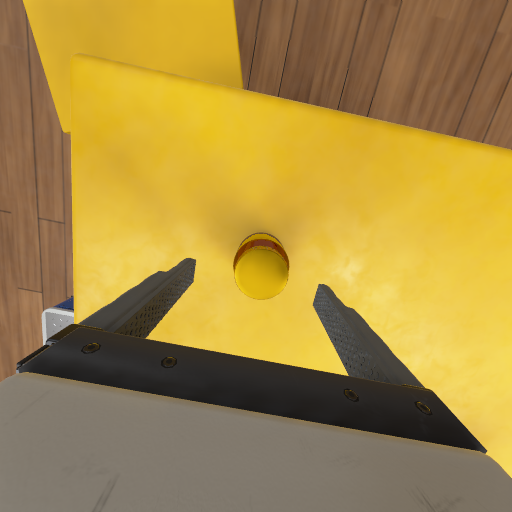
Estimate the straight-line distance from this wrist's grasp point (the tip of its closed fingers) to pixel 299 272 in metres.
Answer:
0.13

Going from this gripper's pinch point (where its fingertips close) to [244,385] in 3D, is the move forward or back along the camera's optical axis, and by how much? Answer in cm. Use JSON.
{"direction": "back", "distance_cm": 14.4}

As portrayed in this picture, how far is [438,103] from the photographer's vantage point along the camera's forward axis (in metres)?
0.88

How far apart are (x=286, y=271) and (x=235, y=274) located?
0.177 ft

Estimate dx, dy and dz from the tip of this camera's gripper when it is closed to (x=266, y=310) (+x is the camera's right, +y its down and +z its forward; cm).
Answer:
(1.7, 6.0, 12.4)

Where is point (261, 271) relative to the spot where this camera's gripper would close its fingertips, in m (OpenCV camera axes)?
(0.006, -0.010, 0.013)

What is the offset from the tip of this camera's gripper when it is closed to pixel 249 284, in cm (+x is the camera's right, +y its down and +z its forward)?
(-0.7, 0.4, 1.7)

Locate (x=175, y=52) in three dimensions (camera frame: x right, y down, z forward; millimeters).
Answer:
(-183, -462, 474)

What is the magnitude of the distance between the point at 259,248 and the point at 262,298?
2.17 inches

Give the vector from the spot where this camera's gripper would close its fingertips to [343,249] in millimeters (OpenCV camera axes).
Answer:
(128, -36, 97)

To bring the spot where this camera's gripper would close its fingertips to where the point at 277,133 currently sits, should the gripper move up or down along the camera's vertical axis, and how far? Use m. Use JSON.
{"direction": "up", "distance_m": 0.184}

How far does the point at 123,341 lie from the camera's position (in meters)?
0.07

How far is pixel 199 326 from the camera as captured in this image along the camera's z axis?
340mm

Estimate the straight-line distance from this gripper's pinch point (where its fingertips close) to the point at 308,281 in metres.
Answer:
0.14

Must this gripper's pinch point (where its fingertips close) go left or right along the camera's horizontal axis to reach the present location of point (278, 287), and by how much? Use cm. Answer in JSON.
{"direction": "right", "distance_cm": 2.4}

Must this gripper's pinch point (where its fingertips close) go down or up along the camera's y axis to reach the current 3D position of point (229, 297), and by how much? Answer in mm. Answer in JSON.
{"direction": "down", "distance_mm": 38}

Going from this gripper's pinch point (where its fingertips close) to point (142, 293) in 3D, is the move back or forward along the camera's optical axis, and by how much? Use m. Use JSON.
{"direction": "back", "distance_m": 0.086}

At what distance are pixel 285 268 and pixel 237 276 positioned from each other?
0.05 m

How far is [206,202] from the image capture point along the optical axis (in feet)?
0.95

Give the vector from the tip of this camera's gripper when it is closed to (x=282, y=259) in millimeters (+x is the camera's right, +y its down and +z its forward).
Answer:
(28, -23, 10)
